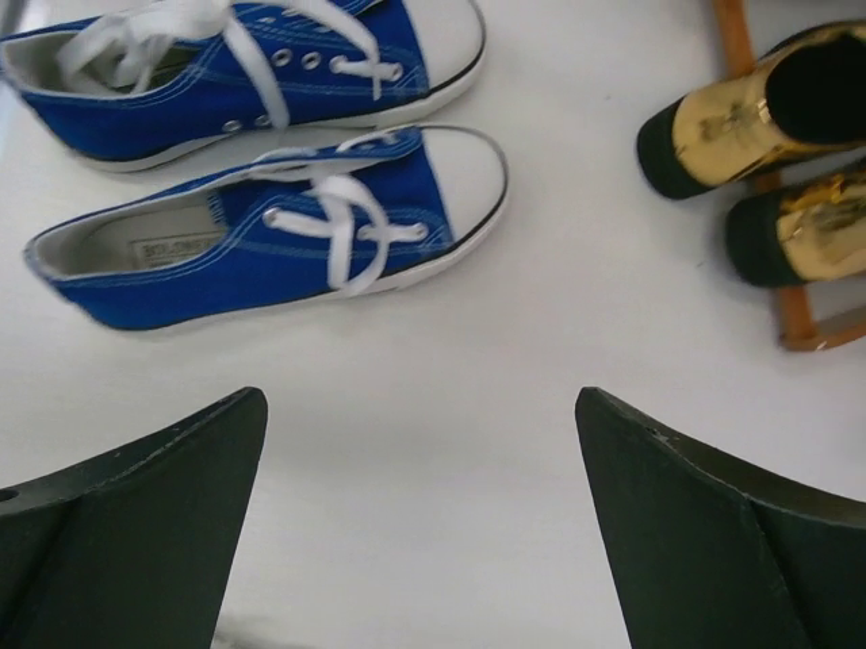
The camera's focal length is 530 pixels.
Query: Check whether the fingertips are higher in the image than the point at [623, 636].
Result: yes
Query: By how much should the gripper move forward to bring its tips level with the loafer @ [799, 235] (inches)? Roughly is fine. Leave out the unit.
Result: 7
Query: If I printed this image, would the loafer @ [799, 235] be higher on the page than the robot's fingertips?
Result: yes
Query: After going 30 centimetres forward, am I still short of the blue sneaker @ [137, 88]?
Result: no
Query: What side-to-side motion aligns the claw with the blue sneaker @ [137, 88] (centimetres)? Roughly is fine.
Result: 13 to the left
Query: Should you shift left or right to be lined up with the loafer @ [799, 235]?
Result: right
